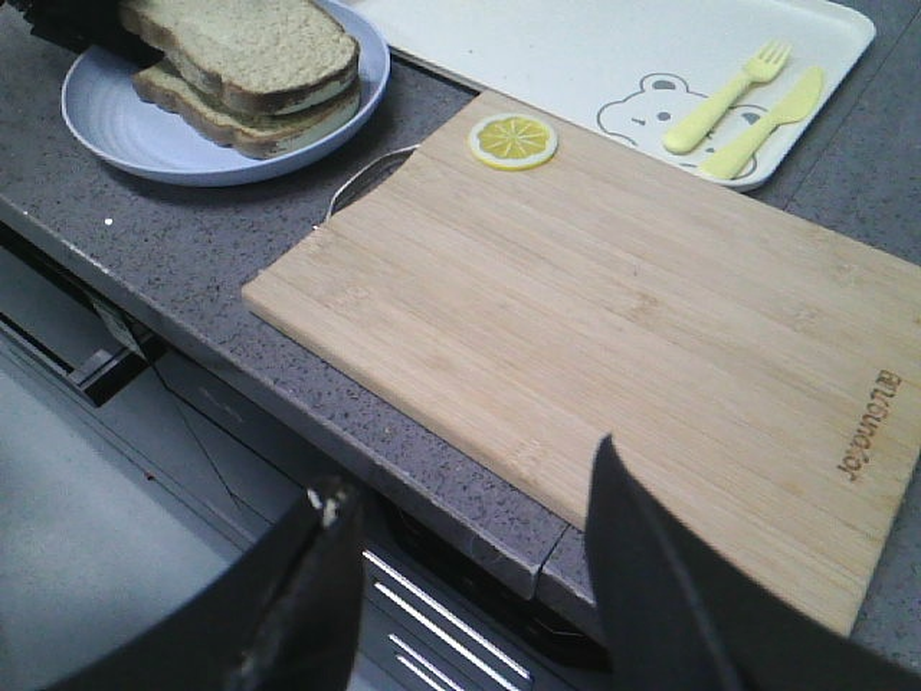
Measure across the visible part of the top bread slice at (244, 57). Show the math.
Physical size ≈ 12.3 cm
Endpoints: (167, 57), (357, 57)
Size in the image = 357 − 167 = 190 px
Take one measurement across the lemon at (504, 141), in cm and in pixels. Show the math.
Physical size ≈ 5.8 cm
Endpoints: (468, 141), (557, 141)
Size in the image = 557 − 468 = 89 px
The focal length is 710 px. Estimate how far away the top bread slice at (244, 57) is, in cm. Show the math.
Depth = focal length × physical size ÷ size in the image = 710 × 12.3 ÷ 190 = 46.0 cm
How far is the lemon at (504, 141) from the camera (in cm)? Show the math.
Depth = focal length × physical size ÷ size in the image = 710 × 5.8 ÷ 89 = 46.3 cm
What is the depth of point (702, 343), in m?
0.365
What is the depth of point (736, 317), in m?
0.375
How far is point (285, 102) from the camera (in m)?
0.455
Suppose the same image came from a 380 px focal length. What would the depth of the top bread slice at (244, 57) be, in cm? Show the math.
Depth = focal length × physical size ÷ size in the image = 380 × 12.3 ÷ 190 = 24.6 cm
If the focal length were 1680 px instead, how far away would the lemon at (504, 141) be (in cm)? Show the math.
Depth = focal length × physical size ÷ size in the image = 1680 × 5.8 ÷ 89 = 109.5 cm
